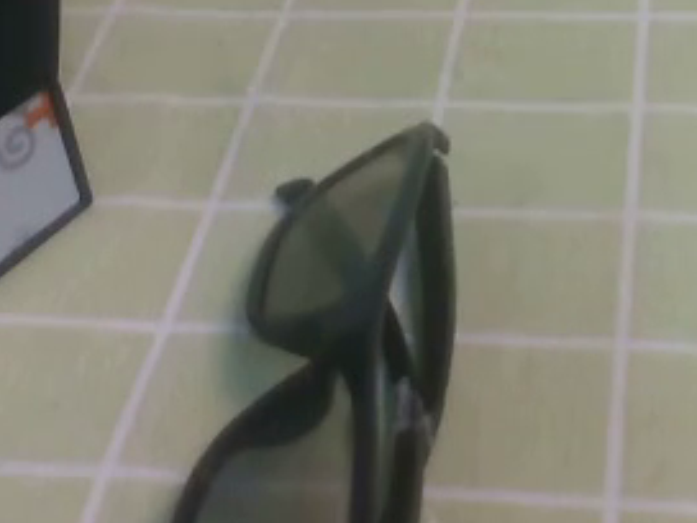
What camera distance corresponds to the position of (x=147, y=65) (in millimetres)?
431

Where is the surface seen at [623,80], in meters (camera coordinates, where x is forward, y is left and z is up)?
(0.401, -0.072, 0.047)

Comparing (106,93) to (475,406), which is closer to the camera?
(475,406)

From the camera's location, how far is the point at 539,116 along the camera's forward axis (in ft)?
1.292

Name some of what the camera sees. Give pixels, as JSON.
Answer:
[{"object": "glasses", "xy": [324, 460]}]

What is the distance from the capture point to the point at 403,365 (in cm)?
31.0

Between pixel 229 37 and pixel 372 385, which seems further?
pixel 229 37

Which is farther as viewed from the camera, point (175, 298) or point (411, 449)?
point (175, 298)

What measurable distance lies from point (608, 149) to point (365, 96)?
6.8cm

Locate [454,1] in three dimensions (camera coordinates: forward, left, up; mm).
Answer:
(439, -30, 74)

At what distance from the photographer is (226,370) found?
338 mm

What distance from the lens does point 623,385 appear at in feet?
1.054

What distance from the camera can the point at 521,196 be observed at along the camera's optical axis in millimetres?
371

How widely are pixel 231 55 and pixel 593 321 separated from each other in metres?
0.145

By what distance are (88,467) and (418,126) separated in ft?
0.390

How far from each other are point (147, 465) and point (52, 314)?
0.179 ft

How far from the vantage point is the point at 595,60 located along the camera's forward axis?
1.342ft

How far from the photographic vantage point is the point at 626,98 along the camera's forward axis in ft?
1.296
